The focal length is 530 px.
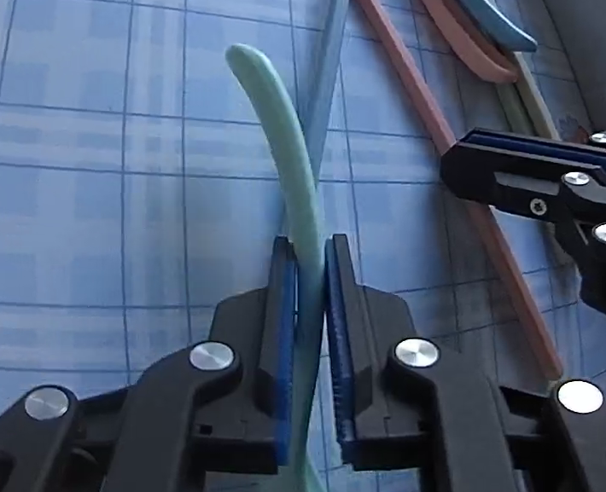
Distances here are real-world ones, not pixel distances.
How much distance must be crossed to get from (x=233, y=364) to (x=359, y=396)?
0.021 metres

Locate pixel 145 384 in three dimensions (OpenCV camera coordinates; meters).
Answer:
(-0.024, 0.023, 0.079)

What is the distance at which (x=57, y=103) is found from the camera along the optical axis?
0.124 m

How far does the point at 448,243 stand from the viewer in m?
0.172

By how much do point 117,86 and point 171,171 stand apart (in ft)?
0.091

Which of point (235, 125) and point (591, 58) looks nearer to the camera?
point (235, 125)

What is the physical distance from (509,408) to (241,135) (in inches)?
3.99

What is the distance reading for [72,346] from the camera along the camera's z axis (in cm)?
12.0

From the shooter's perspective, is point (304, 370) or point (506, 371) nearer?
point (304, 370)

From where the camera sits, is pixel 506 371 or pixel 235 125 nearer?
pixel 235 125

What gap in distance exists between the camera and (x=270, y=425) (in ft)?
0.259

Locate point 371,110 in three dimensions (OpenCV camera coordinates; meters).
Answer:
(0.022, -0.044, 0.166)

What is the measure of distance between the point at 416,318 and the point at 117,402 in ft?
0.343

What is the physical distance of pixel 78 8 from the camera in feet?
0.419

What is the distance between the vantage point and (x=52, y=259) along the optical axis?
0.393 ft

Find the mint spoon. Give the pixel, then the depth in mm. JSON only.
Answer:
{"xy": [297, 176], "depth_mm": 116}

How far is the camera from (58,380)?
11.7cm

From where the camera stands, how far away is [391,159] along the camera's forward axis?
0.167 meters
